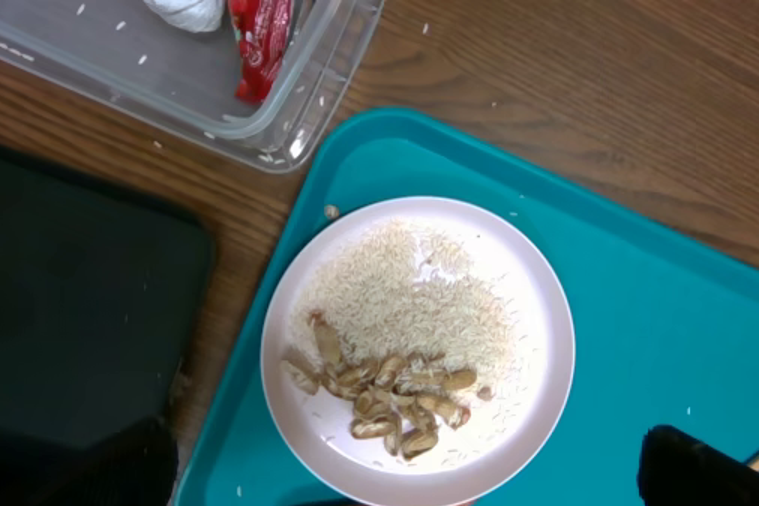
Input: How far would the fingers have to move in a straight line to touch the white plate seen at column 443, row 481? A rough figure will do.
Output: From the end effector fingertips to the white plate seen at column 443, row 481 it is 227 millimeters.
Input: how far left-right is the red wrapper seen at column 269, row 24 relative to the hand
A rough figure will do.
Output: The lateral shift required before the jaws line up with the red wrapper seen at column 269, row 24 is 71 millimeters to the left.
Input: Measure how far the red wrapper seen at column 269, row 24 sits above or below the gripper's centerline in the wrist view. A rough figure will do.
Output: Seen from the wrist camera, the red wrapper seen at column 269, row 24 sits off the gripper axis vertically, at 77 millimeters up.
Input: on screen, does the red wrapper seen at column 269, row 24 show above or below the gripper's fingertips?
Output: The red wrapper seen at column 269, row 24 appears above the gripper's fingertips in the picture.
